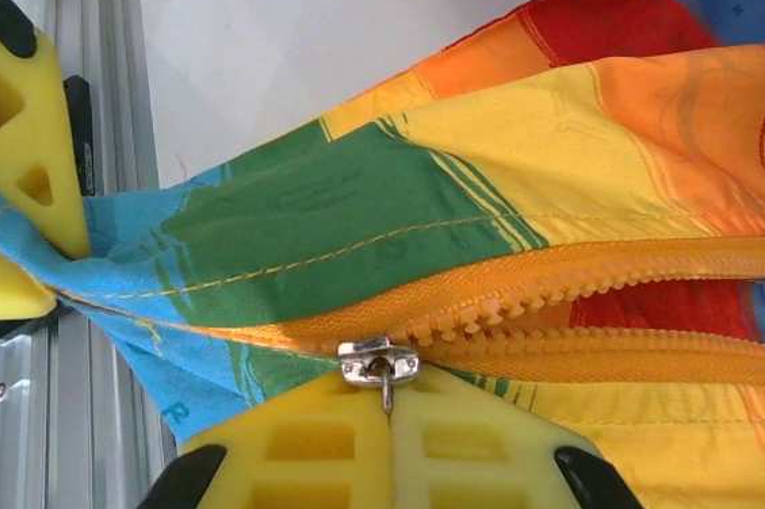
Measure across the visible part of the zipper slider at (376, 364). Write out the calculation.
Real span ≈ 1.1 cm
Edges: (346, 342), (400, 381)
Span in the image = √((400 − 346)² + (381 − 342)²) = 67 px
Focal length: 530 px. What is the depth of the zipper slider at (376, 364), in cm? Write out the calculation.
Depth = focal length × real span ÷ span in the image = 530 × 1.1 ÷ 67 = 8.7 cm
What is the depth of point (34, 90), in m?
0.088
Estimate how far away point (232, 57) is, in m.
0.363
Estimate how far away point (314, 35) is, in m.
0.342
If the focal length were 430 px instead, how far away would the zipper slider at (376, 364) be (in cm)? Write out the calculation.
Depth = focal length × real span ÷ span in the image = 430 × 1.1 ÷ 67 = 7.1 cm
